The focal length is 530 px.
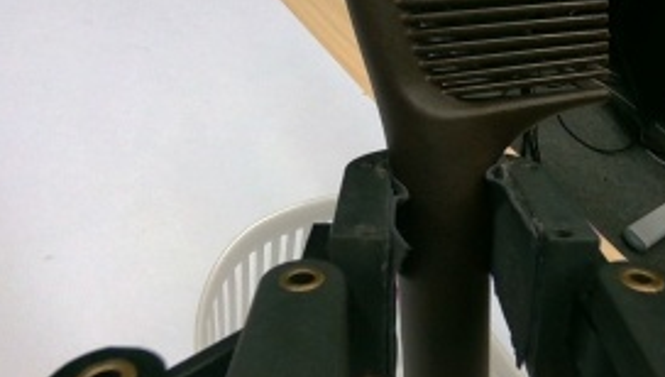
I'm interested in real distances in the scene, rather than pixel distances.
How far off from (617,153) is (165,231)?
1480 millimetres

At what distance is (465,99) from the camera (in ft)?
0.257

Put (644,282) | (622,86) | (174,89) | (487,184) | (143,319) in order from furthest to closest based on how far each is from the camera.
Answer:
1. (622,86)
2. (174,89)
3. (143,319)
4. (487,184)
5. (644,282)

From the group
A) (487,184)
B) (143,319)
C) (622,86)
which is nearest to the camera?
(487,184)

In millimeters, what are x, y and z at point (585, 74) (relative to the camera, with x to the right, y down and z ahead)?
(40, -18, 79)

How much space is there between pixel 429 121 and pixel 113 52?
1.167ft

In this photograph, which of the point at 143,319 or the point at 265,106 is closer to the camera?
the point at 143,319

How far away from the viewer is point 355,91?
1.323 ft

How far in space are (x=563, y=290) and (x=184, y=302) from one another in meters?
0.231

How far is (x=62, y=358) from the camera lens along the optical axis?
0.246m

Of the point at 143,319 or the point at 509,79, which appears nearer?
the point at 509,79

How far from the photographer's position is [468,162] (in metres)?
0.081

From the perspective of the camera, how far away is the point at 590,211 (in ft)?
4.225

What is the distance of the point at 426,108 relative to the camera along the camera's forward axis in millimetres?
77

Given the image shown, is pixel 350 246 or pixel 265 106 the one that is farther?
pixel 265 106

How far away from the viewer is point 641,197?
135.2 centimetres

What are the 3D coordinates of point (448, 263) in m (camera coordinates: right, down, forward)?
(0.020, 0.013, 0.089)

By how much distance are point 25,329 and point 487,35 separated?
249 millimetres

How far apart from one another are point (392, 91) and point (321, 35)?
0.396 m

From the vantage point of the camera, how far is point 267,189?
32.7 cm

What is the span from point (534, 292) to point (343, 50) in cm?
39.8

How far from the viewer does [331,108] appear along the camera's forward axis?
1.265 ft

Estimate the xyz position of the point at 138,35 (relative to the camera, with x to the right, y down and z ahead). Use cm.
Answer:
(-13.9, -11.1, 39.9)
